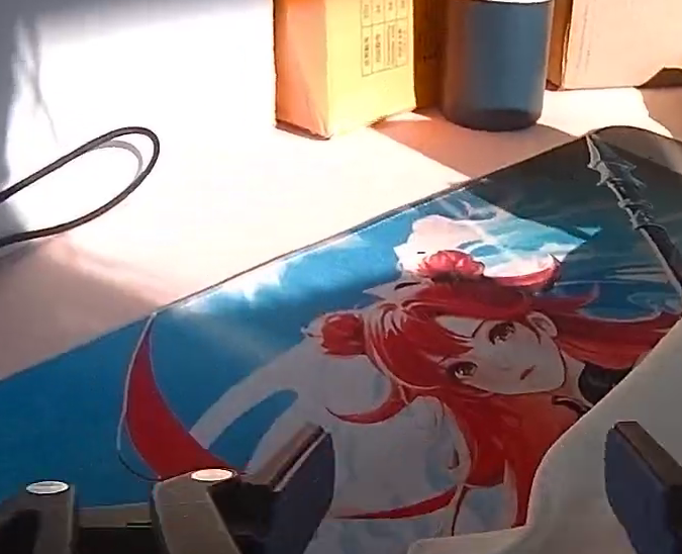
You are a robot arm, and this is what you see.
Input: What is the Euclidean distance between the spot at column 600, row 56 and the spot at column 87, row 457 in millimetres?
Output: Around 409 millimetres, point to point.
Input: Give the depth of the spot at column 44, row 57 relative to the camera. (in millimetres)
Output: 296 millimetres, roughly.
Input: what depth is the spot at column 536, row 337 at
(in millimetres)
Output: About 253 millimetres from the camera.
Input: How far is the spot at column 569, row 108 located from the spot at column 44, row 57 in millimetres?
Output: About 312 millimetres.
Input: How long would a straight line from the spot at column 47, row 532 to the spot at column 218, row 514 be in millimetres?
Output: 22 millimetres
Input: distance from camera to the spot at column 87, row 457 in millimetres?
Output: 214 millimetres.
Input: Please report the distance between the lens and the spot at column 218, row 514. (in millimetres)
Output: Looks like 93 millimetres.
